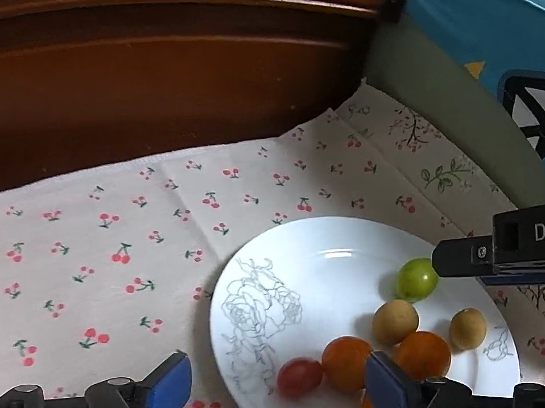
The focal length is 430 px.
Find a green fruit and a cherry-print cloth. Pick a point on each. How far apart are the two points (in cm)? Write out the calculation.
Green fruit: pixel (416, 280), depth: about 28.1 cm
Cherry-print cloth: pixel (74, 280), depth: about 25.0 cm
Gap across the image: about 22.5 cm
Depth gap = 28.1 - 25.0 = 3.1 cm
Distance = sqrt(gap across the image^2 + depth gap^2) = sqrt(22.5^2 + 3.1^2) = 22.7 cm
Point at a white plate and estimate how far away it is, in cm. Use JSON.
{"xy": [308, 283], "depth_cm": 28.5}
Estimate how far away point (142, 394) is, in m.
0.102
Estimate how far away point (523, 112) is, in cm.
25.1
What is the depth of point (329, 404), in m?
0.221
